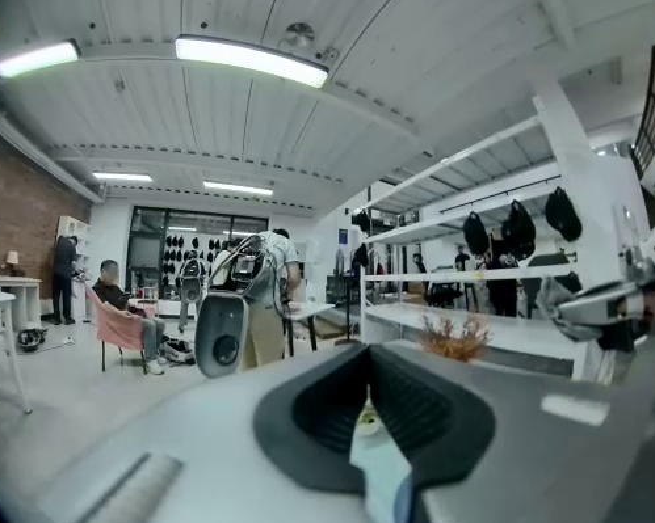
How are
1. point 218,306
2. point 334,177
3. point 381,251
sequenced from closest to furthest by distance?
point 218,306, point 334,177, point 381,251

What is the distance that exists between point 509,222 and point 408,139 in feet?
7.31

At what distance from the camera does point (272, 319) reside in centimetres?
124.6

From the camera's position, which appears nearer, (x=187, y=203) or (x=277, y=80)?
(x=277, y=80)

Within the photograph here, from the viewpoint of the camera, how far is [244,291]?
44.79 inches

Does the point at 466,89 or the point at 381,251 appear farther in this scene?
the point at 381,251

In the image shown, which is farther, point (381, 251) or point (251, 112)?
point (381, 251)

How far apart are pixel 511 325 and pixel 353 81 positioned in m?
2.71

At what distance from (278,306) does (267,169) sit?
3073mm

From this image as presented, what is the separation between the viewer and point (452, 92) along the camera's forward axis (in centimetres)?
147.2

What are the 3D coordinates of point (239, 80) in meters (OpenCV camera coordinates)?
(-1.033, -1.883, 1.599)

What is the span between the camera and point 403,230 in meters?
1.72

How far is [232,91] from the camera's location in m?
1.74

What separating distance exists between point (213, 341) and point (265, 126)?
2666 mm

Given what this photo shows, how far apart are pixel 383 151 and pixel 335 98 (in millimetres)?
1466

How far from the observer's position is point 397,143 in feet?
8.50

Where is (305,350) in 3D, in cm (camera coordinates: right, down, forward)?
(-35.0, 130.9, 284.0)

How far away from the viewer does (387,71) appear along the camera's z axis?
1.41 metres

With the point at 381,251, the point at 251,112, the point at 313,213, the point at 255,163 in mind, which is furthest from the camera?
the point at 381,251

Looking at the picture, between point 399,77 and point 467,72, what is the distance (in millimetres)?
733

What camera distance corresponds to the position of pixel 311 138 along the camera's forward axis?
2.65 m

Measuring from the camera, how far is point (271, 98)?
6.221 ft

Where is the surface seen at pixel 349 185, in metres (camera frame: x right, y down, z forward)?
(0.444, -1.618, 3.999)
